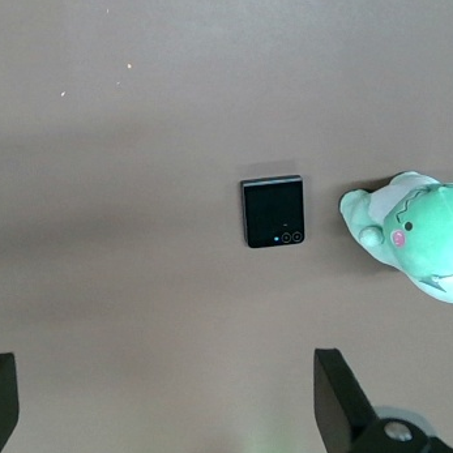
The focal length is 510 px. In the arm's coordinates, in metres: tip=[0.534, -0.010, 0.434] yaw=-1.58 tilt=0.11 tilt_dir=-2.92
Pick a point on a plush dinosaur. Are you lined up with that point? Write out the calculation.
Plush dinosaur: pixel (437, 233)
Where the gripper would land: (176, 147)
Offset right in the picture ≈ 0.226 m
Offset up in the picture ≈ -0.050 m
Picture right, in the arm's axes = (cos(yaw), sin(yaw)) = (cos(-1.58), sin(-1.58)) = (-0.009, -1.000)
Picture up, in the arm's axes = (-sin(yaw), cos(yaw)) = (1.000, -0.009)
Move = offset right * picture right + offset up * picture up = 0.226 * (-0.009, -1.000) + (-0.050) * (1.000, -0.009) = (-0.052, -0.226) m
New position = tip + move = (0.534, -0.010) + (-0.052, -0.226) = (0.482, -0.236) m
Length of the move = sqrt((-0.052)^2 + (-0.226)^2) = 0.232 m
Lined up (within 0.02 m)? 0.232 >= 0.02, so no
